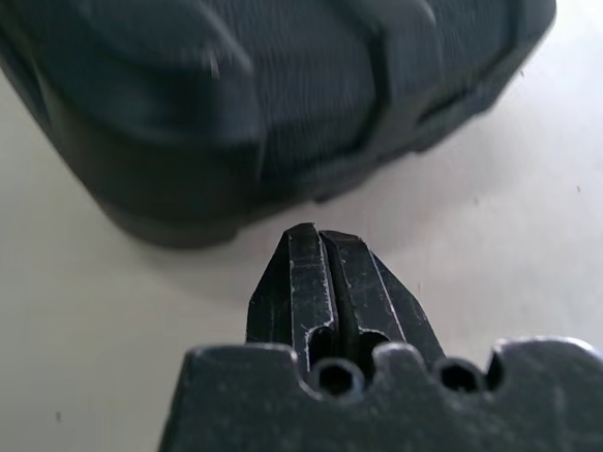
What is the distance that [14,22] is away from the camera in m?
0.071

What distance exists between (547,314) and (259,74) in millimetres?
122

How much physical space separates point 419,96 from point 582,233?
0.330 feet

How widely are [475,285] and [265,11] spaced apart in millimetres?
105

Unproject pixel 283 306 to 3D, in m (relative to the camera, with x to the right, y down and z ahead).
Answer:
(-0.003, 0.013, 0.067)

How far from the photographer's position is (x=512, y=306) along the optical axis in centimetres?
13.6

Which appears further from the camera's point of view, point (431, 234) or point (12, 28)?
point (431, 234)

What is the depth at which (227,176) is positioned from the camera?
3.18 inches

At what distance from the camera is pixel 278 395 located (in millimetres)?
47

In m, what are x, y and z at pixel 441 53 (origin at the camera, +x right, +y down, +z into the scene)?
(0.031, -0.039, 0.092)

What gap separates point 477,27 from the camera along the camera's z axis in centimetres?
9.8

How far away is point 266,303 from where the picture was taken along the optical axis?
70 millimetres

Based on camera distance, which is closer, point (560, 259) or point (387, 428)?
point (387, 428)

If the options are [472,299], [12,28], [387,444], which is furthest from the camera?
[472,299]

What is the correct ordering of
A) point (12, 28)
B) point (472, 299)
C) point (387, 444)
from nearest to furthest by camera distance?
point (387, 444)
point (12, 28)
point (472, 299)

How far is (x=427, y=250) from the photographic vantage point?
137mm

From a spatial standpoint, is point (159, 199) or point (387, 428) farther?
point (159, 199)

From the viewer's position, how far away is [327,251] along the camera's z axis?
0.273ft

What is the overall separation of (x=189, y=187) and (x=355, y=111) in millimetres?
38

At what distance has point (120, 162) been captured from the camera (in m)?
0.078

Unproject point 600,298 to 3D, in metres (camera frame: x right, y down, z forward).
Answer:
(0.103, 0.025, 0.143)

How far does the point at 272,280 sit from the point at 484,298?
0.294 feet

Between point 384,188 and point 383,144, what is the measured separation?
0.039 metres
